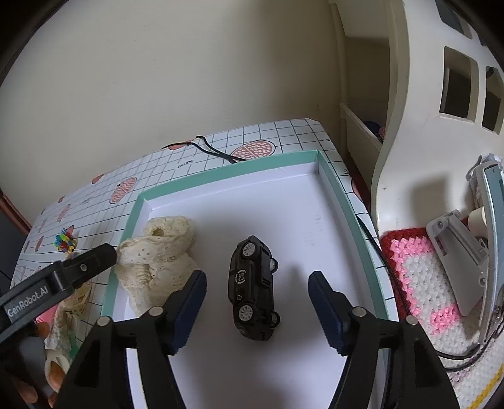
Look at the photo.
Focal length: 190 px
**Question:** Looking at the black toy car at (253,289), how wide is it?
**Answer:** The breadth of the black toy car at (253,289) is about 3.3 cm.

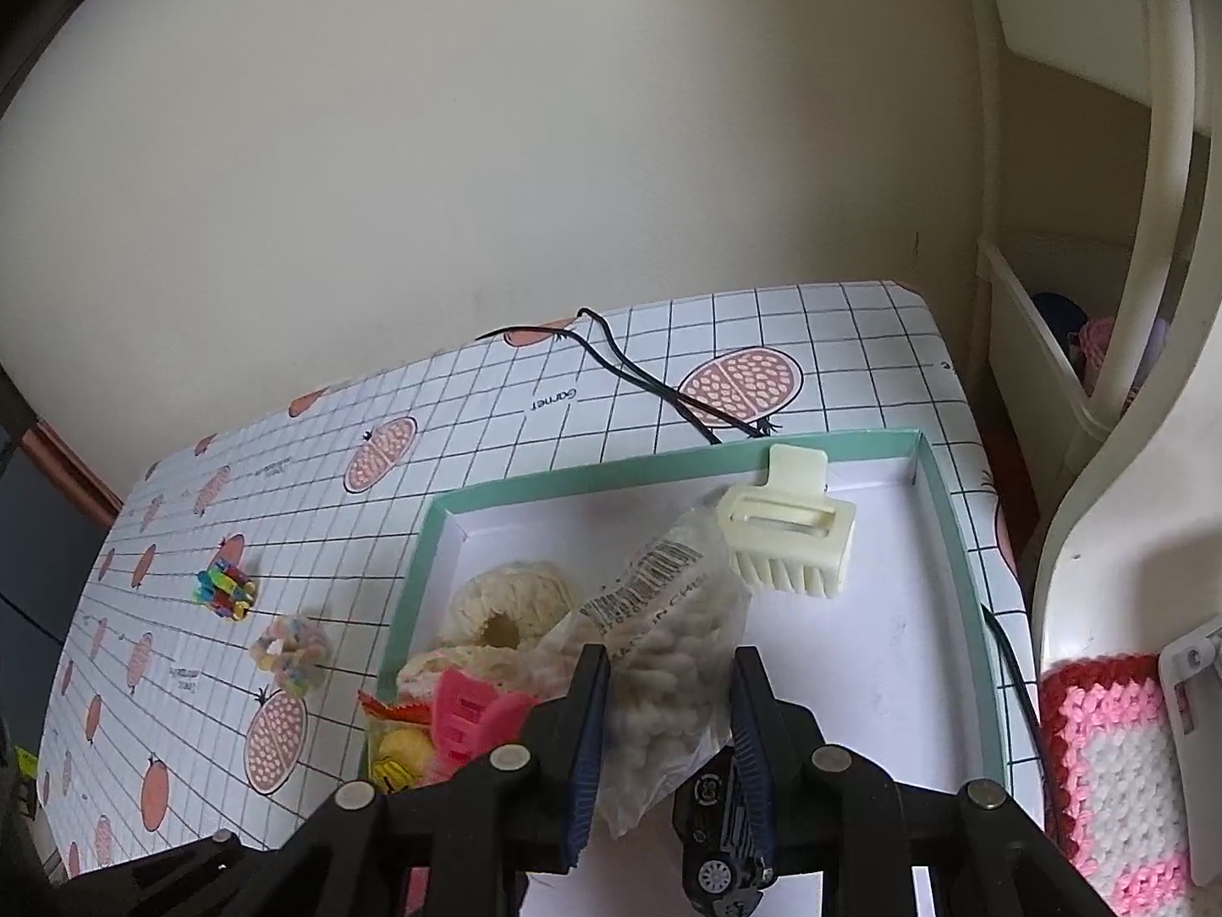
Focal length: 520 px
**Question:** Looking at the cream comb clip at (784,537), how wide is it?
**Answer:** The breadth of the cream comb clip at (784,537) is about 5.0 cm.

